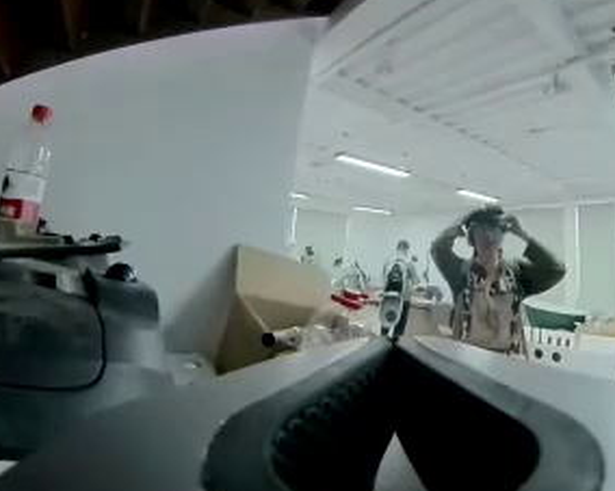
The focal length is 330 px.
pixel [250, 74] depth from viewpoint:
5 feet
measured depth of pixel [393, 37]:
6 feet
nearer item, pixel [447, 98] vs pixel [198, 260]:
pixel [198, 260]
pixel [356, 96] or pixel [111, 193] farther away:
pixel [356, 96]
